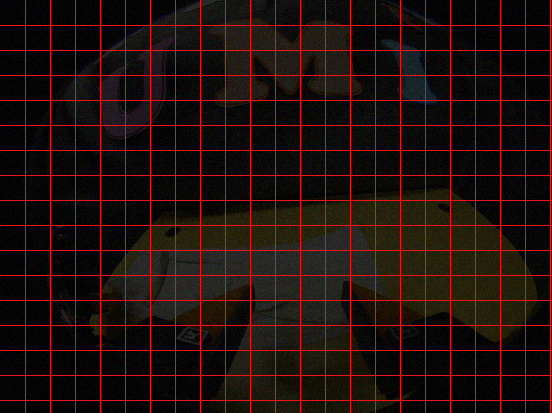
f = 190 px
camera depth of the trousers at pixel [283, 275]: 29 centimeters
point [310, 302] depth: 23 centimeters
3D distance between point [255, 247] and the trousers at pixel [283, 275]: 13 centimeters
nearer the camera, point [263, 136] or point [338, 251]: point [338, 251]
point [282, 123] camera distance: 41 centimeters
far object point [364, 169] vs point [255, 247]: point [364, 169]
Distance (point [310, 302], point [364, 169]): 43 centimeters
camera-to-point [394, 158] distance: 45 centimeters
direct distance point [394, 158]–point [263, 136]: 38 centimeters
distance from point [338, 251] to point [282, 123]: 35 centimeters
